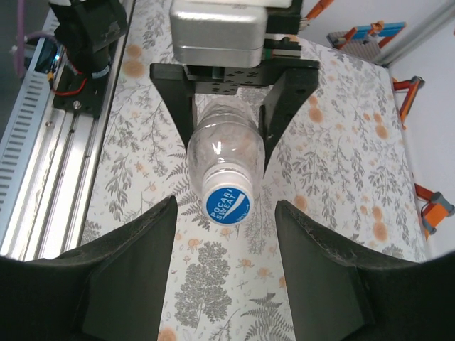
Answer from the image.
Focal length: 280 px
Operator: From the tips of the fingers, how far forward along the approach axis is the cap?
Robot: 0.5 centimeters.
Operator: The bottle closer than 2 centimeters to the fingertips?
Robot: No.
